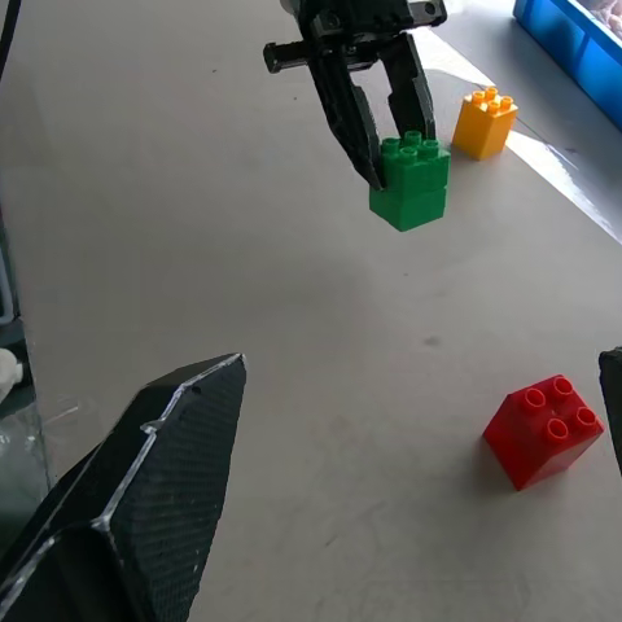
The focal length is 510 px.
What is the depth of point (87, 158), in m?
0.321
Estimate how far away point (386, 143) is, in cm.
25.0
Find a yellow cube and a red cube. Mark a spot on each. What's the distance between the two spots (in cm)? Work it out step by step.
Yellow cube: at (486, 119), depth ≈ 35.2 cm
Red cube: at (544, 430), depth ≈ 20.0 cm
Offset across the image ≈ 18.4 cm
Depth offset = 35.2 − 20.0 = 15.2 cm
Total distance = √(offset across the image² + depth offset²) = √(18.4² + 15.2²) = 23.9 cm
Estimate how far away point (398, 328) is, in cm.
26.6
